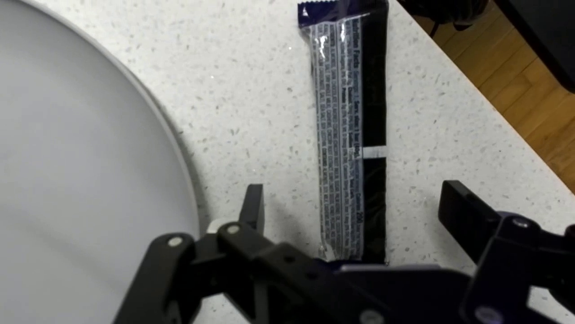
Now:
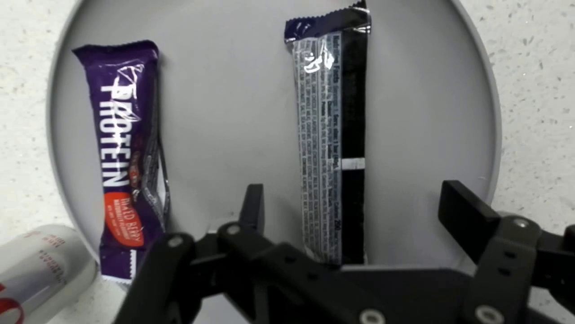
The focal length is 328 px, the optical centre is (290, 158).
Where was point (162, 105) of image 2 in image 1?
out of view
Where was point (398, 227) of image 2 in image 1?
hidden
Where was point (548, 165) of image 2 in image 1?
hidden
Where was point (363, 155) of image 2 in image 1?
moved
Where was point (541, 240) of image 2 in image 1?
on the gripper
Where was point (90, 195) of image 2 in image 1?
out of view
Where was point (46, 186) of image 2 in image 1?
out of view
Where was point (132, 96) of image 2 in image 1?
out of view
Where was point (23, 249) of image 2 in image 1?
out of view
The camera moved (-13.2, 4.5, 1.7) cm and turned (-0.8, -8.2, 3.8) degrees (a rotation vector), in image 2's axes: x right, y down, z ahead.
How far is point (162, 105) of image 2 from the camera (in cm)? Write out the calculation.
In image 1: out of view, so can't triangulate
Estimated depth ~ 20.4 cm
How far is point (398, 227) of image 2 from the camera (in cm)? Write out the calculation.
In image 1: hidden, so can't triangulate
Estimated depth ~ 20.3 cm
